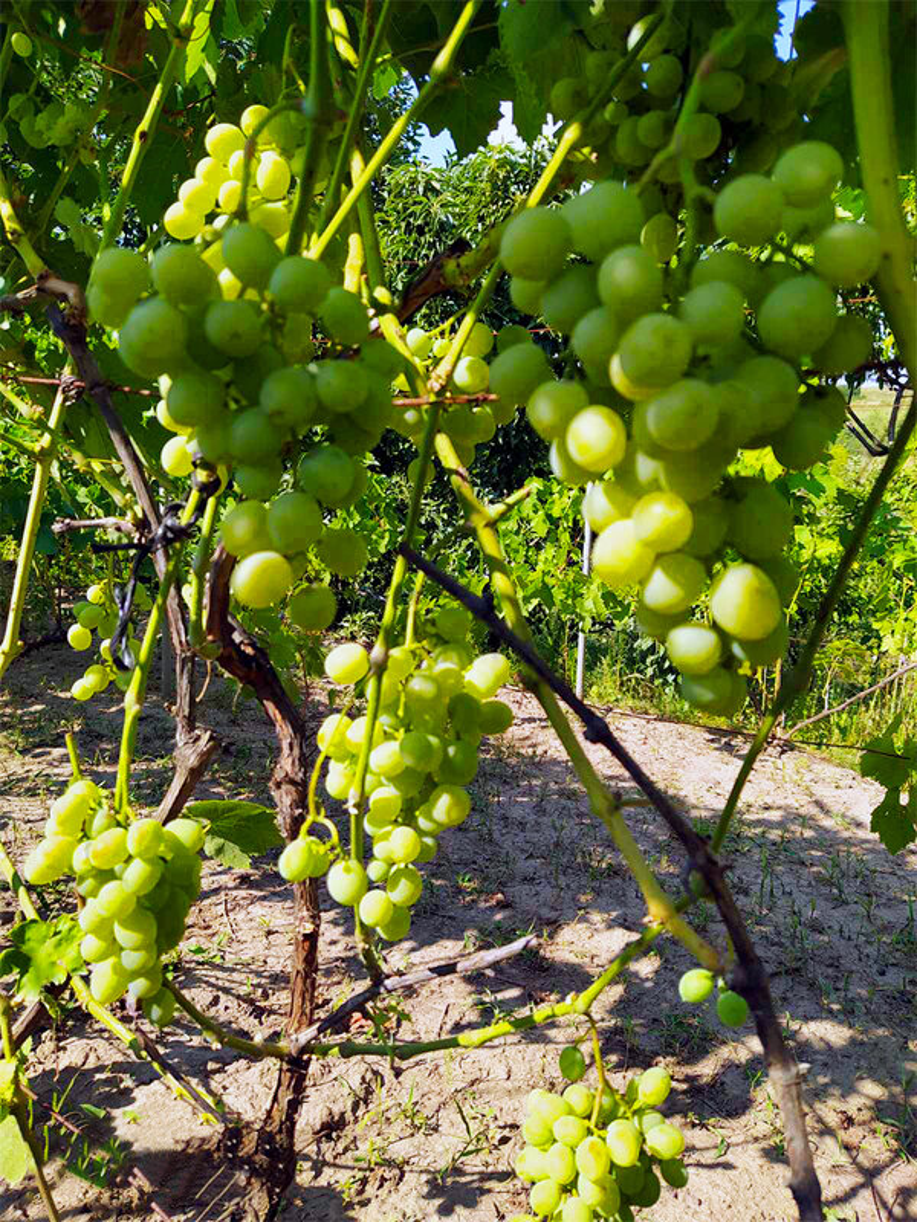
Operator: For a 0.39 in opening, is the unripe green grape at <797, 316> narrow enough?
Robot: no
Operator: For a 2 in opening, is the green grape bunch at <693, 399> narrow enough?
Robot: no
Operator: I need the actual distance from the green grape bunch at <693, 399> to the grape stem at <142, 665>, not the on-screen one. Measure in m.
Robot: approx. 0.281 m
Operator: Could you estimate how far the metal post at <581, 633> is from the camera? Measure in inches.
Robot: approx. 124.2 in
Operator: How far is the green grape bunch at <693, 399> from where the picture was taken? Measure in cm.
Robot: approx. 39.4 cm
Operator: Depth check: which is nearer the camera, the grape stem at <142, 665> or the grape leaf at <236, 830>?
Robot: the grape stem
